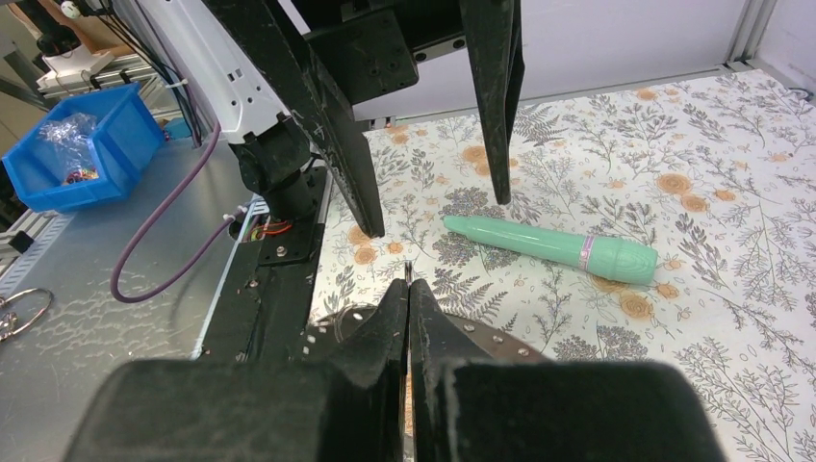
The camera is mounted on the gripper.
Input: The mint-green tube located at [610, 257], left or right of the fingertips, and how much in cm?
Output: 20.1 centimeters to the right, approximately.
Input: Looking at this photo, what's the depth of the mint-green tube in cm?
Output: The mint-green tube sits about 41.8 centimeters away.
